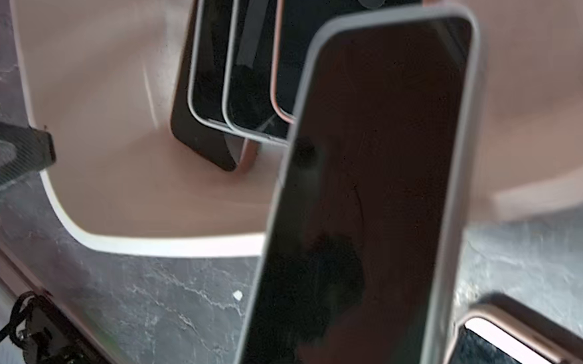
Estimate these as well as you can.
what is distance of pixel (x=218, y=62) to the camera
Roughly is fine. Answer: about 0.29 m
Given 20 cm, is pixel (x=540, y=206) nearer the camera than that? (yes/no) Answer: yes
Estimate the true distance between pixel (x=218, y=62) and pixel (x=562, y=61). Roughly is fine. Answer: about 0.20 m
